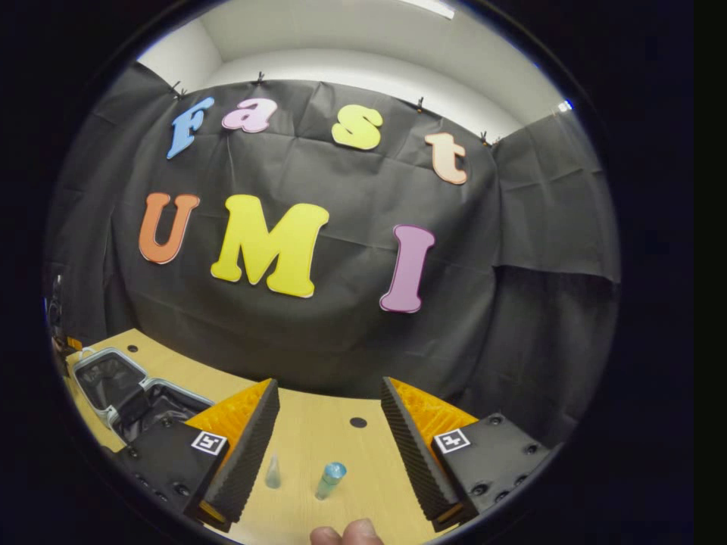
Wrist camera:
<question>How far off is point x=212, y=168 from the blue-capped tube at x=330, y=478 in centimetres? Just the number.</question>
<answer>105.1</answer>
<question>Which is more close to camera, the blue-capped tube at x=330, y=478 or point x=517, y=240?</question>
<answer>blue-capped tube at x=330, y=478</answer>
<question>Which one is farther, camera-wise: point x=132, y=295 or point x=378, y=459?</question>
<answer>point x=132, y=295</answer>
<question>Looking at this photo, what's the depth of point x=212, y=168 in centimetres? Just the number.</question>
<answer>70.6</answer>
